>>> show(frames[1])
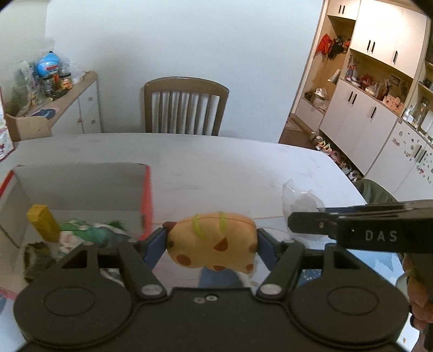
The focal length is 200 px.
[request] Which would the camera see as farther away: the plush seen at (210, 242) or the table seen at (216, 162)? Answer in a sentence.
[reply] It would be the table.
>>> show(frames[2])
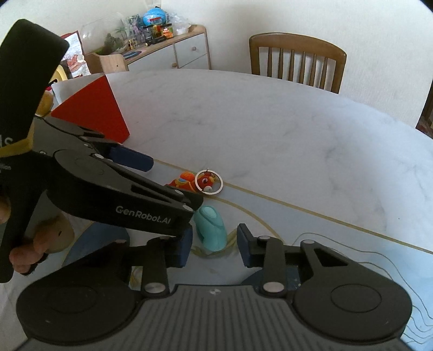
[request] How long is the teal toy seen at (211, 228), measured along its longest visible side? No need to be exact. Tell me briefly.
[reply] About 4 cm, I think.
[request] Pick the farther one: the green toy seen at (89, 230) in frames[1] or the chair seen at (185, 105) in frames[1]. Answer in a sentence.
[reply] The chair is the farther one.
